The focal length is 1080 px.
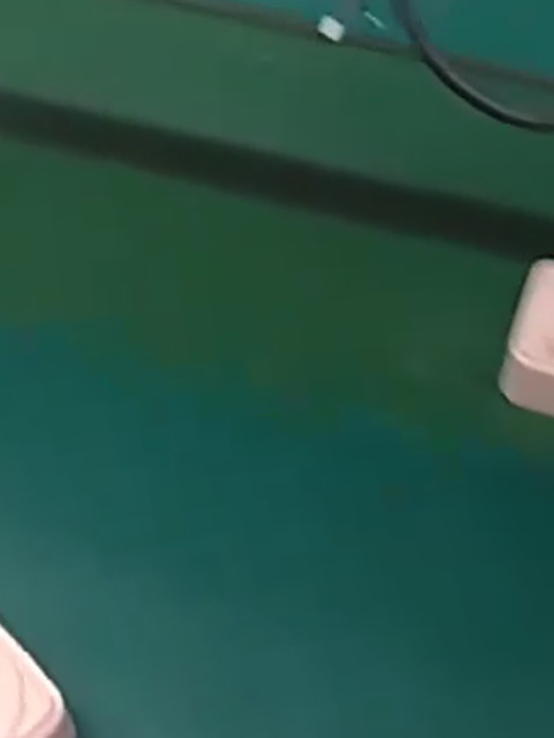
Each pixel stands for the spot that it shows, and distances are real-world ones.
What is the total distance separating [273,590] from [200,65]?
0.536 metres

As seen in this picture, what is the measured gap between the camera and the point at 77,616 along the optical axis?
0.782 meters

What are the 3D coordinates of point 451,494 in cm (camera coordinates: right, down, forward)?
(11.7, 8.3, 72.0)

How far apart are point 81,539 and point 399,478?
0.228m

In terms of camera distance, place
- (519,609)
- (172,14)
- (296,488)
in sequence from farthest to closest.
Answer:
(172,14) > (296,488) > (519,609)

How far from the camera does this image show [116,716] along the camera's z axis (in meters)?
0.780

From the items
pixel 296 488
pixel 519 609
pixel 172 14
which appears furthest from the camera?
pixel 172 14

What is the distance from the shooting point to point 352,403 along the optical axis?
747 mm

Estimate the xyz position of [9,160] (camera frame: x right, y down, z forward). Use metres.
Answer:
(-0.185, -0.146, 0.764)

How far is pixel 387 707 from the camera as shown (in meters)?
0.747

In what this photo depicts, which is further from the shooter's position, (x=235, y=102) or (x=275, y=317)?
(x=235, y=102)

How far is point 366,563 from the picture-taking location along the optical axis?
0.753m

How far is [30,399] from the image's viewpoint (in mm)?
776

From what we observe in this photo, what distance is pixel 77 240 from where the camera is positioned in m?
0.769

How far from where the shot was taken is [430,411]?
721mm

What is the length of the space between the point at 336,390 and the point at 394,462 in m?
0.063

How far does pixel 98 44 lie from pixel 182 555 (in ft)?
1.766

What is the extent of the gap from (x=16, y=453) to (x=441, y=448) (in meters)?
0.295

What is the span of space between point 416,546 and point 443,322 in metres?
0.153

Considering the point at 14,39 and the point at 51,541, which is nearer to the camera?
the point at 51,541

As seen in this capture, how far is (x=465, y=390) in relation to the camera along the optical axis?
2.311 feet

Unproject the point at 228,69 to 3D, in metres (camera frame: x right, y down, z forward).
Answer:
(-0.048, -0.293, 1.045)
